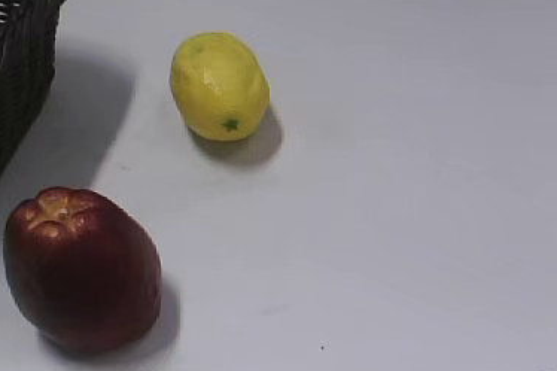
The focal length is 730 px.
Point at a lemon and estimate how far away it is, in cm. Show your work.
Location: (216, 81)
Edges: (202, 34), (237, 139)
Size in pixels = sqrt((237 - 202)^2 + (139 - 34)^2) = 111 px
Physical size: about 7.0 cm
Distance = focal length * physical size / size in pixels = 730 * 7.0 / 111 = 46.0 cm
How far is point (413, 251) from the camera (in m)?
0.44
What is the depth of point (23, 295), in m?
0.35
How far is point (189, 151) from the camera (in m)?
0.49
